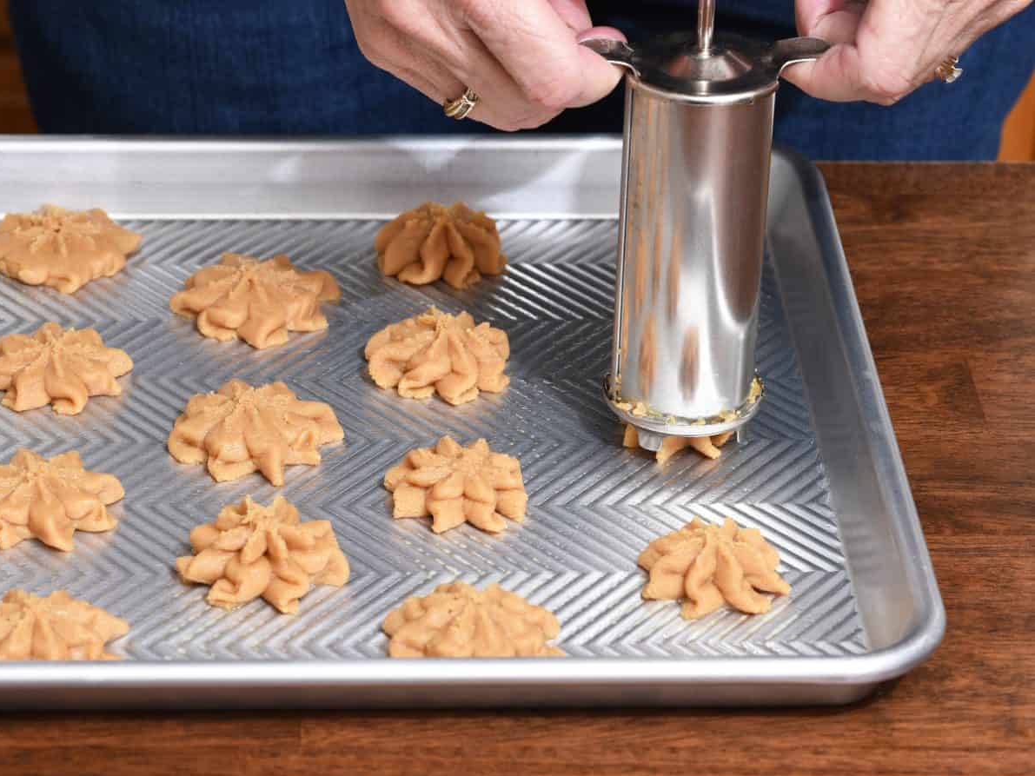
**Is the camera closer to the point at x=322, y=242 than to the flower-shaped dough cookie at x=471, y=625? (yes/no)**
no

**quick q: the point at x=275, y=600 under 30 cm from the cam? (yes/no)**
no

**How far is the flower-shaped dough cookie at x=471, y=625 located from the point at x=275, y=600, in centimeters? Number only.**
6.5

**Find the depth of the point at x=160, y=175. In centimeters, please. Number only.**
91.7

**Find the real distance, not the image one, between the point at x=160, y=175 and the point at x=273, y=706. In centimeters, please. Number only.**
29.5

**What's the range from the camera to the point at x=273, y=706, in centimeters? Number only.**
68.7

